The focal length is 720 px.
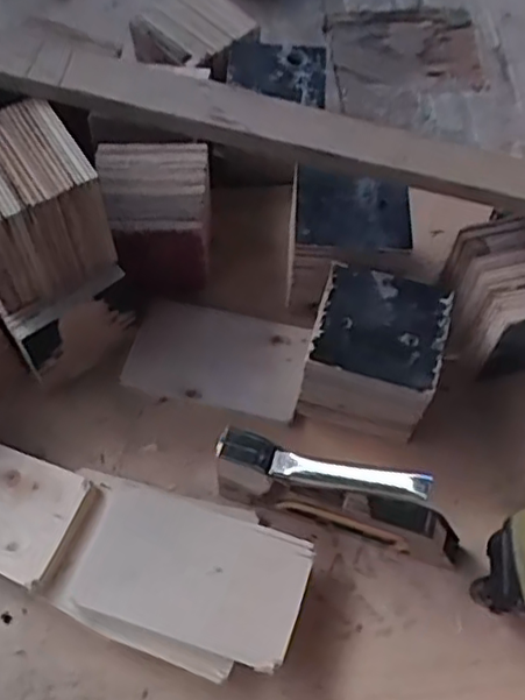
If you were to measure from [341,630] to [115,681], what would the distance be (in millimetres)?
155

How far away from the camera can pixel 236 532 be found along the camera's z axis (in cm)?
48.6

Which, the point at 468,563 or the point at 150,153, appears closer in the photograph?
the point at 468,563

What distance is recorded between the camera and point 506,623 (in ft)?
1.65

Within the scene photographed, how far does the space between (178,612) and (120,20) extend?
2.197 ft

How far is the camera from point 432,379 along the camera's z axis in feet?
1.61

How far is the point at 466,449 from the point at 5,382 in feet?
1.17

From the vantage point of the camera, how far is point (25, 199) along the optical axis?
443 millimetres

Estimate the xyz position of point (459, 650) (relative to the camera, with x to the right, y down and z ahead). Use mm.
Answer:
(133, 203, 493)

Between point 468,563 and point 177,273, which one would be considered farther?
point 177,273

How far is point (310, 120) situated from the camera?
51.1 centimetres

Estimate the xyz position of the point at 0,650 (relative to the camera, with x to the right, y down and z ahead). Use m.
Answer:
(-0.177, 0.203, 0.489)

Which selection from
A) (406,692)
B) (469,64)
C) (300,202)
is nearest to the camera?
(406,692)

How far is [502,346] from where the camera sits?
1.789ft

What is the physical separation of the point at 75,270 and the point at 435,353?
0.26 m

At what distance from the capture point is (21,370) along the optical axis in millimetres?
549

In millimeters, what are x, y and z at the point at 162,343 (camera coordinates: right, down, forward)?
(-81, -6, 585)

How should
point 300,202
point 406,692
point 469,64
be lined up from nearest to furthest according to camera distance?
point 406,692 → point 300,202 → point 469,64

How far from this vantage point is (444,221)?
64.7cm

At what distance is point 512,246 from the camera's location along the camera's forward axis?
0.55 meters

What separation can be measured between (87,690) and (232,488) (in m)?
0.16

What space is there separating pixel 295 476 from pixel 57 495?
0.549ft
